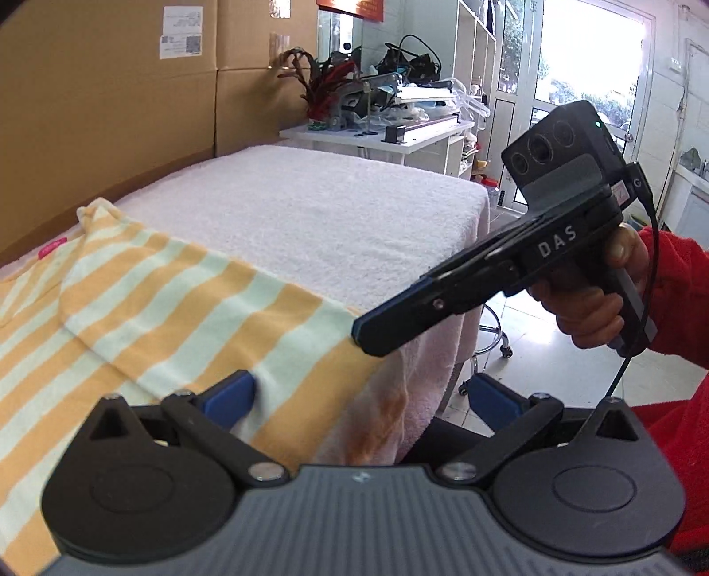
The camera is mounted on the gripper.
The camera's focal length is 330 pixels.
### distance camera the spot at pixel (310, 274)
23.1 cm

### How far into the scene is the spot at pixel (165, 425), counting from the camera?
7.8 cm

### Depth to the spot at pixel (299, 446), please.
12.7 cm

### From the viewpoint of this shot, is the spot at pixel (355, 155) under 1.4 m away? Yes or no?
yes

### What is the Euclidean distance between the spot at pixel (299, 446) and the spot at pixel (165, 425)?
6.4 cm

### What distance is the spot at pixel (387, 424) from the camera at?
18.2 cm

